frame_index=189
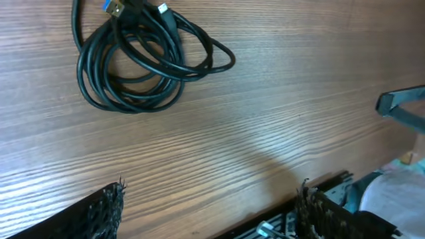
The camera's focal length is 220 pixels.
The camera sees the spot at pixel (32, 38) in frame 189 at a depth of 0.20 meters.
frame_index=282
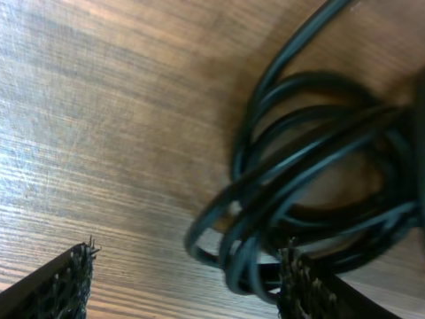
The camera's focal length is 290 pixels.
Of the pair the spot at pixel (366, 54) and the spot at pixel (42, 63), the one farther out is the spot at pixel (366, 54).
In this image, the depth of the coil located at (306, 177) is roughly 0.12 meters.
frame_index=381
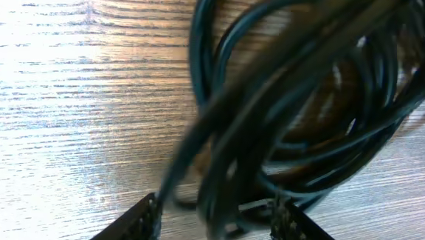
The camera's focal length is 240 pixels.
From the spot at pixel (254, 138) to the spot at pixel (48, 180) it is 0.09 meters.
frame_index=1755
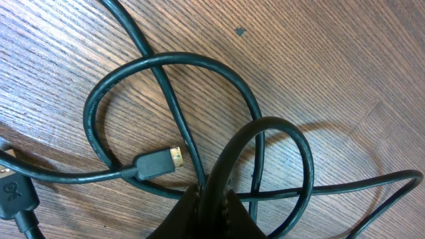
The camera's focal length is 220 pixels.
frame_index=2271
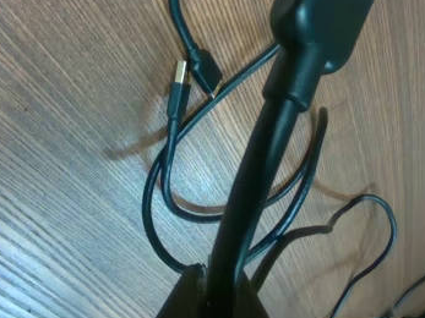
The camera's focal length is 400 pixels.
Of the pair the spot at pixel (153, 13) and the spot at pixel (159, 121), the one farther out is the spot at pixel (159, 121).
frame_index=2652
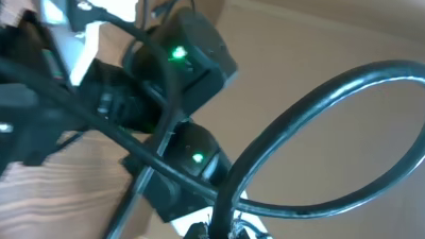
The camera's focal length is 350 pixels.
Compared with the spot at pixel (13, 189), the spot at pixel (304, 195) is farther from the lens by 0.49 meters.
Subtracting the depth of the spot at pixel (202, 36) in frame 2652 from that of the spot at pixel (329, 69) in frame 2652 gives 0.73 meters.
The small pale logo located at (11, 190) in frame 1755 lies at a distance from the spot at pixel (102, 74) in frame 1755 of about 0.07 meters.
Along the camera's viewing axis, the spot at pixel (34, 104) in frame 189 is 0.22 meters out.
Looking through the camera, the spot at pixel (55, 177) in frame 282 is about 0.12 meters away.
